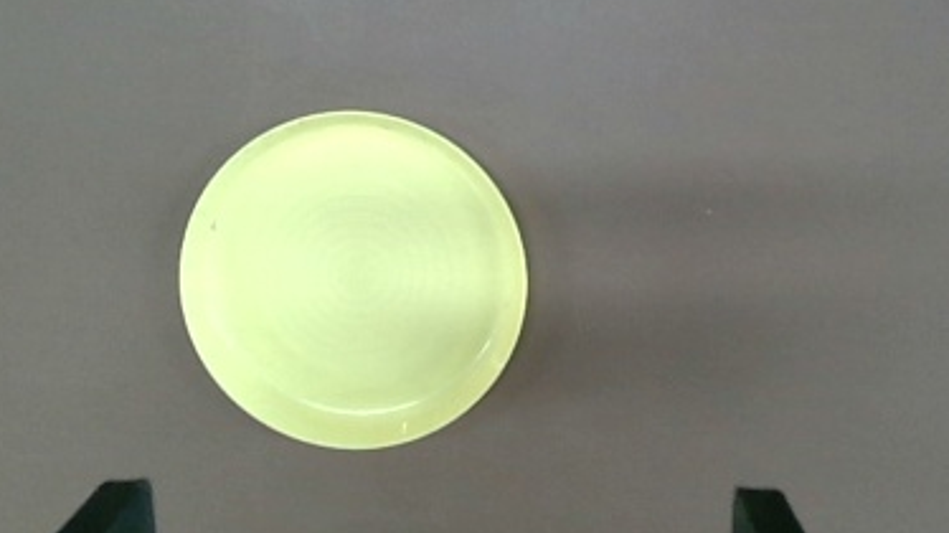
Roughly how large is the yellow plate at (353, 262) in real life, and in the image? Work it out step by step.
Real size ≈ 18.6 cm
Opposite edges: (181, 280), (526, 280)
Size in the image = 526 − 181 = 345 px
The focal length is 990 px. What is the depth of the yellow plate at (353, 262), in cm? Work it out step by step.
Distance = focal length × real size ÷ size in the image = 990 × 18.6 ÷ 345 = 53.4 cm
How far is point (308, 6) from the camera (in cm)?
52.1
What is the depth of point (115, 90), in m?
0.526
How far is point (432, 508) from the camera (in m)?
0.558
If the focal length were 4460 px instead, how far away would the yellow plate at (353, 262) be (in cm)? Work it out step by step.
Distance = focal length × real size ÷ size in the image = 4460 × 18.6 ÷ 345 = 240.5 cm
